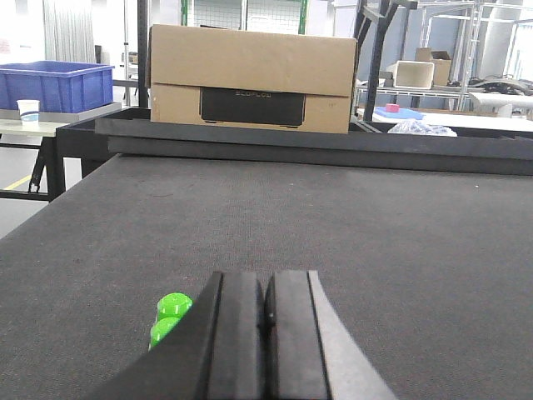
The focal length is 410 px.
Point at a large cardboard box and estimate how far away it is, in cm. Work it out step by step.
Location: (250, 79)
Opposite edges: (149, 72), (352, 85)
Size in the image = sqrt((352 - 149)^2 + (85 - 72)^2) = 203 px
True size ≈ 45.3 cm
Depth = focal length * true size / size in the image = 410 * 45.3 / 203 = 91.5 cm
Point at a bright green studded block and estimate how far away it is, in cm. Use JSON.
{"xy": [169, 312], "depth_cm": 31.8}
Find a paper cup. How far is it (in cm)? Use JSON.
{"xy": [27, 109], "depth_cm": 133.7}
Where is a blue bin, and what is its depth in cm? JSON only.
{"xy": [57, 87], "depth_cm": 139.7}
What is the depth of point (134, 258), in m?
0.485
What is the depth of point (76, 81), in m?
1.450
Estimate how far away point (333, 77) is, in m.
0.919
